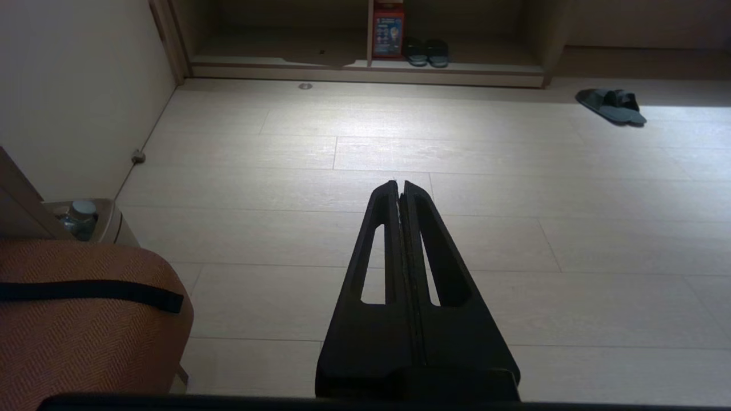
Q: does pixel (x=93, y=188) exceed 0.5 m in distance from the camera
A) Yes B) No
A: A
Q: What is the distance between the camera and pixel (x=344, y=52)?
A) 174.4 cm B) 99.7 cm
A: A
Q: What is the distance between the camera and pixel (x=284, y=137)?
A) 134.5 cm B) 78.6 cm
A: A
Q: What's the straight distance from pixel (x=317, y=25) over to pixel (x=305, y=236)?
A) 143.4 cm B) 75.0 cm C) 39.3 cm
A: A
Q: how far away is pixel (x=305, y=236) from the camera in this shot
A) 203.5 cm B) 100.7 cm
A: B
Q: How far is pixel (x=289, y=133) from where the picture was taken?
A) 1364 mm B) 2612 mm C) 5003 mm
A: A
